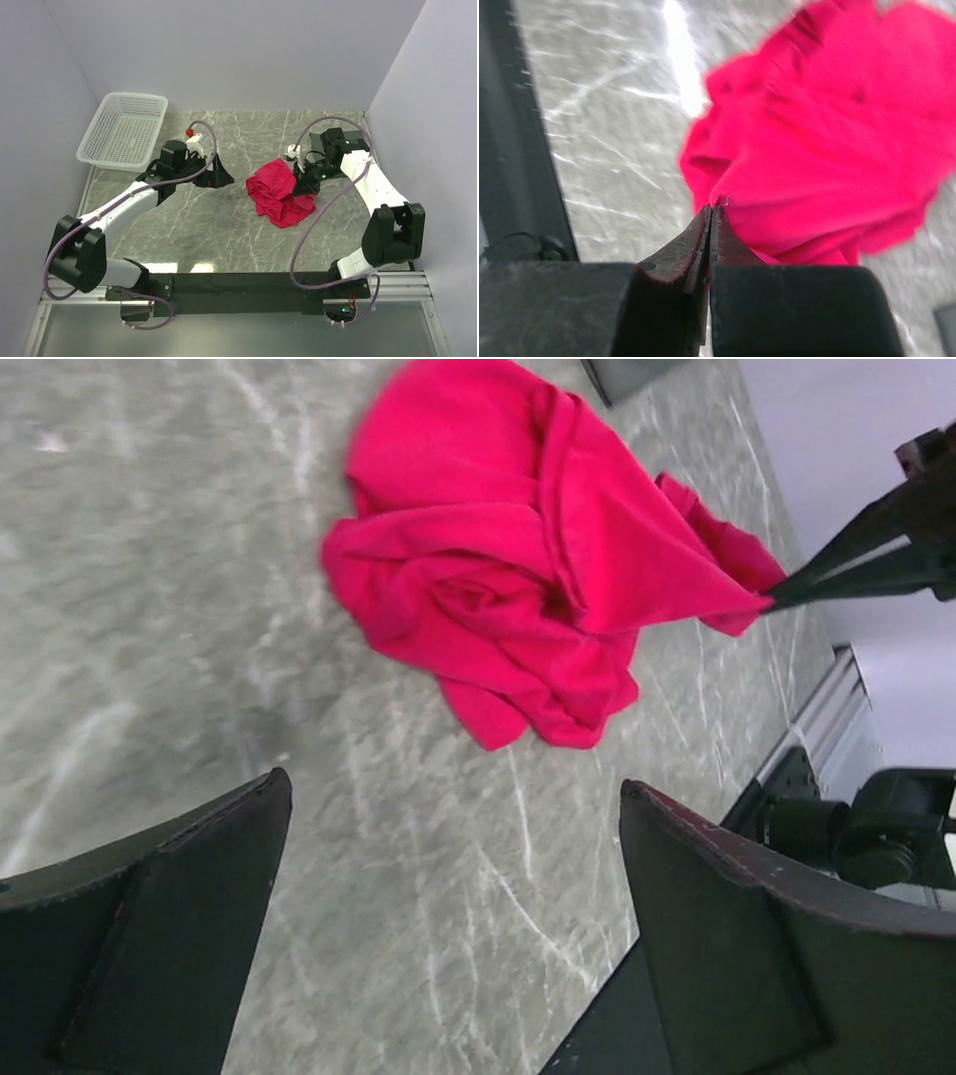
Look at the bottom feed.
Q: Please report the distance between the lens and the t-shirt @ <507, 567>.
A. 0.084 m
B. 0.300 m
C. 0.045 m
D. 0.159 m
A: B.
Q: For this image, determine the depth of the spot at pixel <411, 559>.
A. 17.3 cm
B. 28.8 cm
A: B.
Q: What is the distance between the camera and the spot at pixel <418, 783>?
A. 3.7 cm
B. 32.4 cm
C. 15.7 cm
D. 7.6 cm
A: B.
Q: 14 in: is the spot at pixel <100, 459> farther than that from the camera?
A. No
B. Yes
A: A.
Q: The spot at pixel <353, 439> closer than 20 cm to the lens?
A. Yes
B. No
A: B.
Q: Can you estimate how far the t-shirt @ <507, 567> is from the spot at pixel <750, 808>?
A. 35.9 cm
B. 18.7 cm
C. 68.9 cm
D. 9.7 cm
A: A.
